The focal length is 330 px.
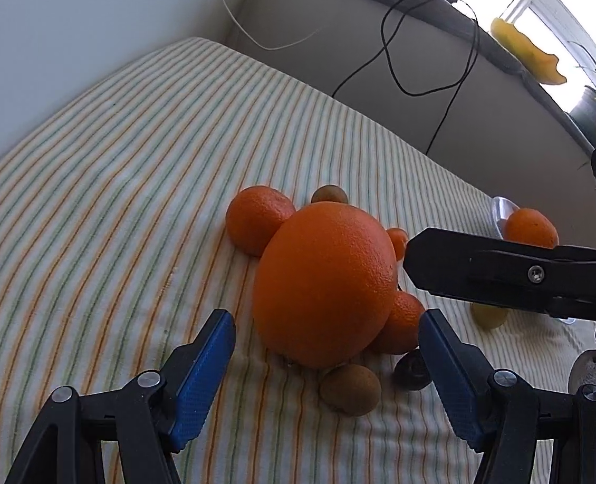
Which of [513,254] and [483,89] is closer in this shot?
[513,254]

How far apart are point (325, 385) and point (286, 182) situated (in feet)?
0.463

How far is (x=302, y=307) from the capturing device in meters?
0.118

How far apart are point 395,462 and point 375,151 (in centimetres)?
27.4

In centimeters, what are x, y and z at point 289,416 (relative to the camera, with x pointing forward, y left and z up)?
(12.9, 0.5, -7.7)

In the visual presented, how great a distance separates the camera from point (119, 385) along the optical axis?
10.7cm

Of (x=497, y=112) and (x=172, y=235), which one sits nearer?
(x=172, y=235)

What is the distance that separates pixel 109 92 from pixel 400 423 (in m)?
0.293

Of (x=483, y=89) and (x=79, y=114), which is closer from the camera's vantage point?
(x=79, y=114)

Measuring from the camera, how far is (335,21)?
16.71 inches

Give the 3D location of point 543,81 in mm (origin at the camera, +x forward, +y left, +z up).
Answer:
(427, -458, 302)

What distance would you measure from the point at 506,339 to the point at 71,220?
0.323 metres

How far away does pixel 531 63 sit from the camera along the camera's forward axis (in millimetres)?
405

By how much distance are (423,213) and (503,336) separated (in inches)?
5.36

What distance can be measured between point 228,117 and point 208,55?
113 millimetres

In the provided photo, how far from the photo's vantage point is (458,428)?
0.214 feet

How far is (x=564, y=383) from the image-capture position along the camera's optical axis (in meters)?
0.229

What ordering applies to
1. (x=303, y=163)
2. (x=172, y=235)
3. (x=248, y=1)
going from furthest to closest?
(x=248, y=1) → (x=303, y=163) → (x=172, y=235)

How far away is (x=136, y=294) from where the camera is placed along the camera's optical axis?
13.3 cm

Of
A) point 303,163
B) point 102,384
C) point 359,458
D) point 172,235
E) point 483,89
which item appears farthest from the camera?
point 483,89

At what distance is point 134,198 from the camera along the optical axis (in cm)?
16.1

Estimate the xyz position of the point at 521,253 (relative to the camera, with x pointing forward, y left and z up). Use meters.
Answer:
(0.078, -0.065, -0.004)

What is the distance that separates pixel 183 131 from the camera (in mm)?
212
